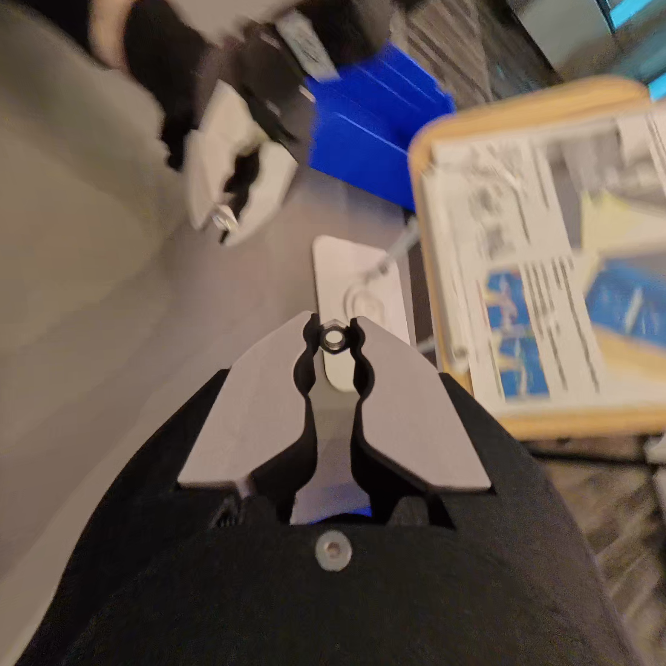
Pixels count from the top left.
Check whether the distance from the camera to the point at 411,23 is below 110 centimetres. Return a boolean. False
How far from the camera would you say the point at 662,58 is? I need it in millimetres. 4117 millimetres.
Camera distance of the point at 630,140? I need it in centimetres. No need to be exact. 29 centimetres.
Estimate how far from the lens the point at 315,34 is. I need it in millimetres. 199 millimetres.
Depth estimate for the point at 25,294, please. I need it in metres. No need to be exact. 0.25 metres.
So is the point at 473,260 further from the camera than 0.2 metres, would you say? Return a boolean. True
